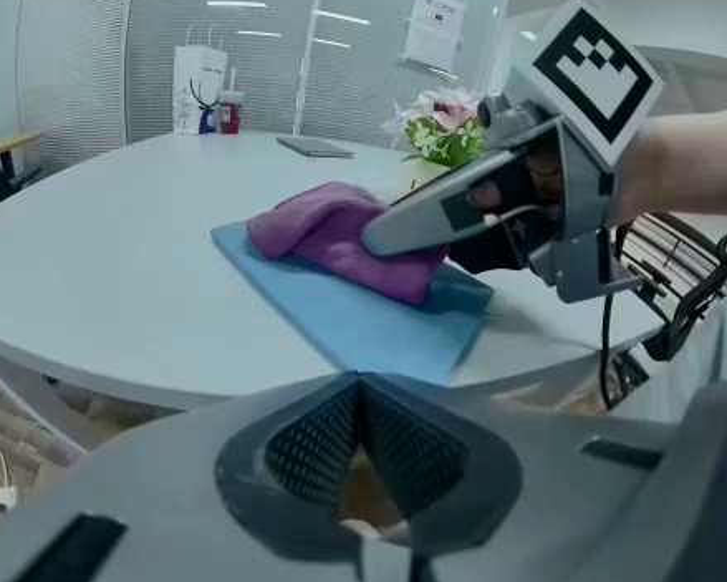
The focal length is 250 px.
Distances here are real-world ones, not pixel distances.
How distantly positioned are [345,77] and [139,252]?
1465mm

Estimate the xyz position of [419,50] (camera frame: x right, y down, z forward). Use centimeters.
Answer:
(34.2, -135.8, 101.7)

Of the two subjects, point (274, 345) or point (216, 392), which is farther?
point (274, 345)

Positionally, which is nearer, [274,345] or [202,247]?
[274,345]

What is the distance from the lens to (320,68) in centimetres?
101.8

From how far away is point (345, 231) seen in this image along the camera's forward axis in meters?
0.165

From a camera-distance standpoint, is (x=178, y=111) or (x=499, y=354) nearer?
(x=499, y=354)

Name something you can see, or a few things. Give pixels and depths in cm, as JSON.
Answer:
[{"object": "cloth", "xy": [323, 231], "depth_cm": 16.7}, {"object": "notebook", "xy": [366, 309], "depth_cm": 17.0}]

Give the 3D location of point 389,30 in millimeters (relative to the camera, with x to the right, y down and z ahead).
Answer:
(161, -1411, 923)

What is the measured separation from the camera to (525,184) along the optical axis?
0.364 feet

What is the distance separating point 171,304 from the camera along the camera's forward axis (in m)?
0.139

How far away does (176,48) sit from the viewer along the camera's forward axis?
0.422 metres

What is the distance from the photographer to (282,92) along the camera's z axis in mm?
1067

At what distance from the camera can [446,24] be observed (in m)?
0.918

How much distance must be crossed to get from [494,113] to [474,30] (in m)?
1.769

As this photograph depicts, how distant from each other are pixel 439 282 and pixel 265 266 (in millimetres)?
143

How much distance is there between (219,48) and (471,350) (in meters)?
1.695

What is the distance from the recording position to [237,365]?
0.123 metres
